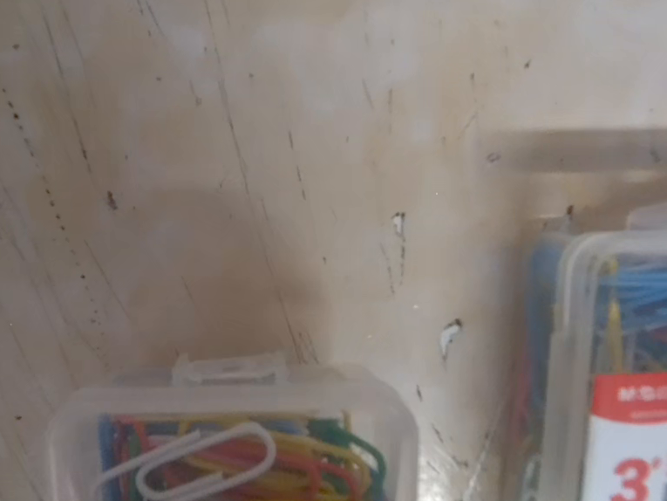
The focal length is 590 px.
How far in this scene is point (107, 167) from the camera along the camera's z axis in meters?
0.098

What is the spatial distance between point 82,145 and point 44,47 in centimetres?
1.6

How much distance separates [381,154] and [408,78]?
0.042 feet

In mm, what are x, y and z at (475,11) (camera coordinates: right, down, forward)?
(23, -37, 109)

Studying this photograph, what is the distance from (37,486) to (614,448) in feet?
0.329

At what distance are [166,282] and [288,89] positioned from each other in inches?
1.49

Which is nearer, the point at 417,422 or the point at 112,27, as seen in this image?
the point at 112,27

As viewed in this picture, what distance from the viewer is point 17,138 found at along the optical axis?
0.093 metres

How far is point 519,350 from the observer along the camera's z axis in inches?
4.71

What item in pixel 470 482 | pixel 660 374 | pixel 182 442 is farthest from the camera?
pixel 470 482

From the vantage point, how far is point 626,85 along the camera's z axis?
0.118 metres

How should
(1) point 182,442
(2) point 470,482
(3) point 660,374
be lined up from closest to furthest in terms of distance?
1. (1) point 182,442
2. (3) point 660,374
3. (2) point 470,482

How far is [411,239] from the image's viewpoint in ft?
0.368

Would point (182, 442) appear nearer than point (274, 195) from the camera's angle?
Yes

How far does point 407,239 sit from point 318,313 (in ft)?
0.067

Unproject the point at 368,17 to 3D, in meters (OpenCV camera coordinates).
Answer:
(0.005, -0.036, 0.105)

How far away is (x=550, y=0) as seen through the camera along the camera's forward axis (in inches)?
4.41

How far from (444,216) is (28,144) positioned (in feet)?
0.245

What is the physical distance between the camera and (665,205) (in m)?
0.123

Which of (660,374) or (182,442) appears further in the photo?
(660,374)

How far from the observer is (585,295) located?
102 millimetres

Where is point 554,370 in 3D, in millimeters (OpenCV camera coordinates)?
(35, 19, 103)

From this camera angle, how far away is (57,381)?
100 mm
